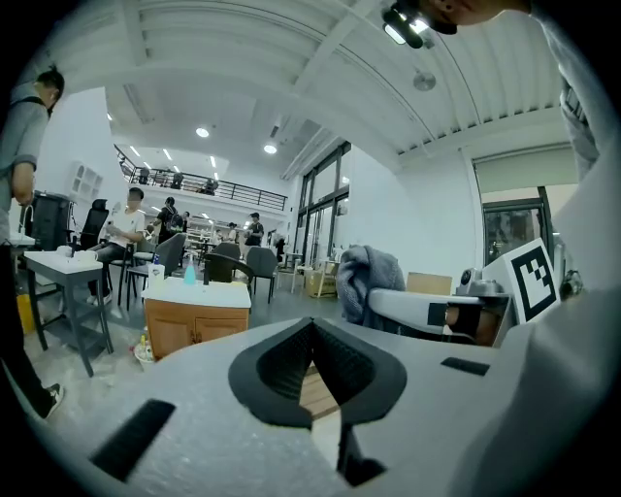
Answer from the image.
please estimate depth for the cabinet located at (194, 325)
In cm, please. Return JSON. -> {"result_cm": 60.7}
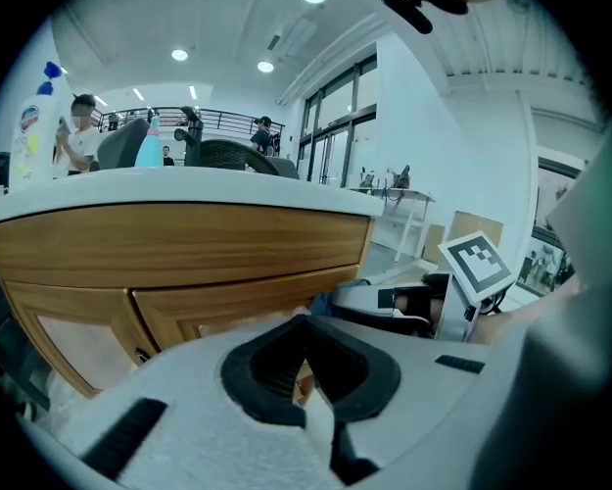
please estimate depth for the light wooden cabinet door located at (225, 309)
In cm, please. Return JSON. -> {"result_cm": 13.2}
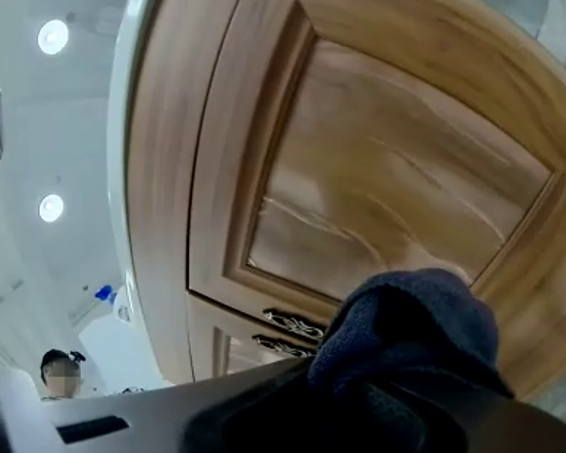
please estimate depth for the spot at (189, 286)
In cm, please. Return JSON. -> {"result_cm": 21.0}
